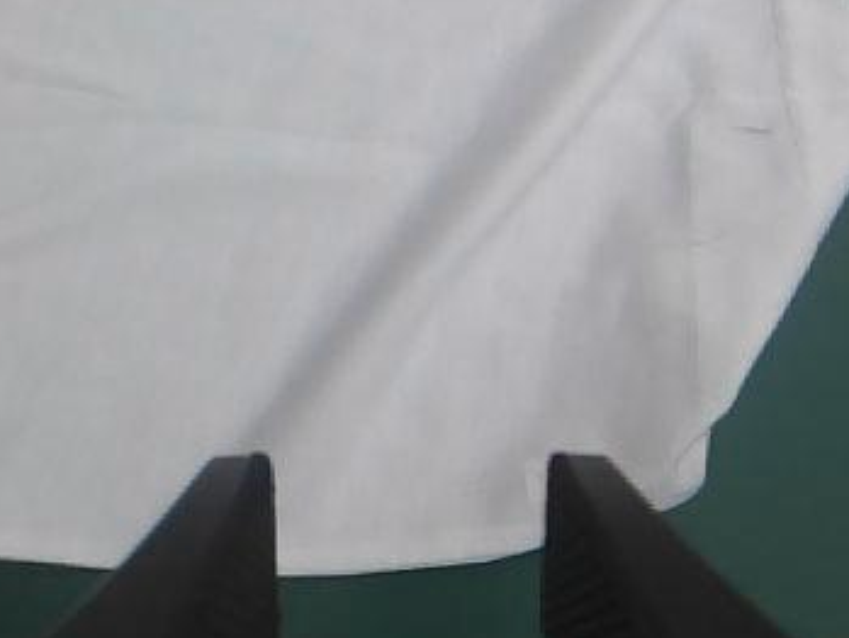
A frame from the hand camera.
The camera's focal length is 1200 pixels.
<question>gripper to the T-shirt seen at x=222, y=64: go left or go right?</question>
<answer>Left</answer>
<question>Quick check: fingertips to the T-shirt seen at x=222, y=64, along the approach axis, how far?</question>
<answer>25.6cm</answer>
